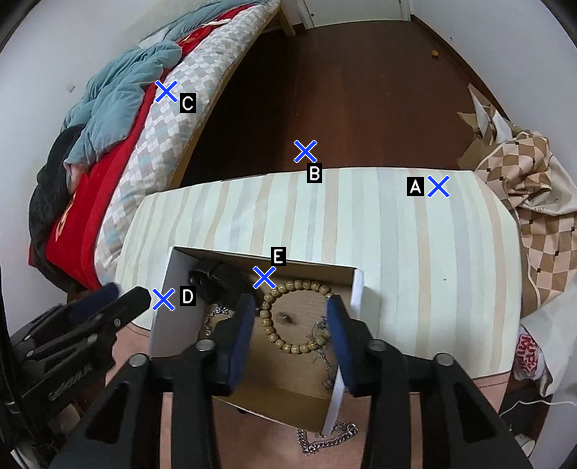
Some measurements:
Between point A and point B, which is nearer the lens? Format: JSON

{"result": "point A"}

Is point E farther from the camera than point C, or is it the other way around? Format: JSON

{"result": "point C"}

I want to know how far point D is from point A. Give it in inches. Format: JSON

{"result_in": 11.9}

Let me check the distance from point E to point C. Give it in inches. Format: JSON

{"result_in": 24.6}

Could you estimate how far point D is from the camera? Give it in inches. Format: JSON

{"result_in": 7.6}

